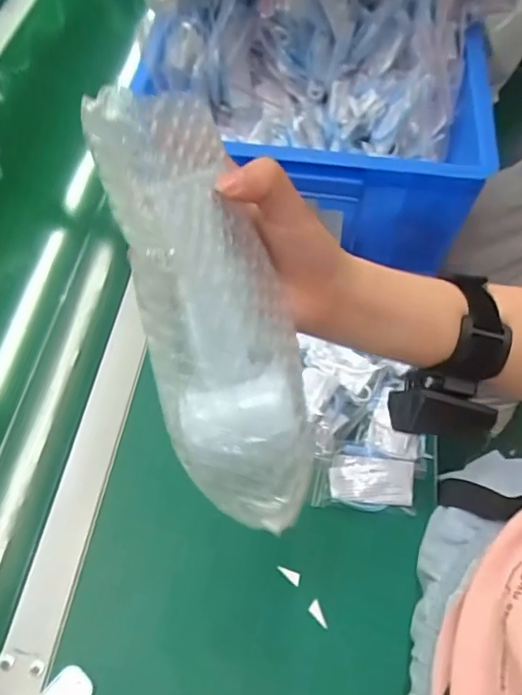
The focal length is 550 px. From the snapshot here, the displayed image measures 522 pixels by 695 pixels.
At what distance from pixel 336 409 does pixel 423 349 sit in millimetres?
206

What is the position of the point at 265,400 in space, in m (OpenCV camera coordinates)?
(0.002, 0.024, 0.252)

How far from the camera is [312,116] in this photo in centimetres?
61.8

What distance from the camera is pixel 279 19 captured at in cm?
57.2

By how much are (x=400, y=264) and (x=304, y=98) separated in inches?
8.61

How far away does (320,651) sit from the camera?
0.474 m

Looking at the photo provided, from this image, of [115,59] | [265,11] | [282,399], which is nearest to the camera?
[282,399]

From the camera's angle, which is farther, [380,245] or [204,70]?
[380,245]

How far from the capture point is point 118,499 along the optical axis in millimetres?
491

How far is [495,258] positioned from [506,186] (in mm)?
150

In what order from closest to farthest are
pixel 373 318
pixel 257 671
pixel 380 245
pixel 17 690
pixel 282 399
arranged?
pixel 282 399
pixel 373 318
pixel 17 690
pixel 257 671
pixel 380 245

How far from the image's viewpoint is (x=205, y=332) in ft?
0.742

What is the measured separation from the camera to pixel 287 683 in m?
0.466

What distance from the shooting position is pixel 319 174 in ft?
1.609

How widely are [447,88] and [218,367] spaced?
1.497 ft

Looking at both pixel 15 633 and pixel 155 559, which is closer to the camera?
pixel 15 633

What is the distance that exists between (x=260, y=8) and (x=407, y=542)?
0.541 metres

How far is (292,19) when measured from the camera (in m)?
0.570

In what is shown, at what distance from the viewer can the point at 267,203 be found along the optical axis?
260 mm

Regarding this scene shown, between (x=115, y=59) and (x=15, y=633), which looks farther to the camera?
(x=115, y=59)

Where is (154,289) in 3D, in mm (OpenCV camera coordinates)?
(-42, -23, 216)

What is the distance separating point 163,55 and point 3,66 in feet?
1.602

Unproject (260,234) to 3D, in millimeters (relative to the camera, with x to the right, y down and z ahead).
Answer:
(0, -56, 271)
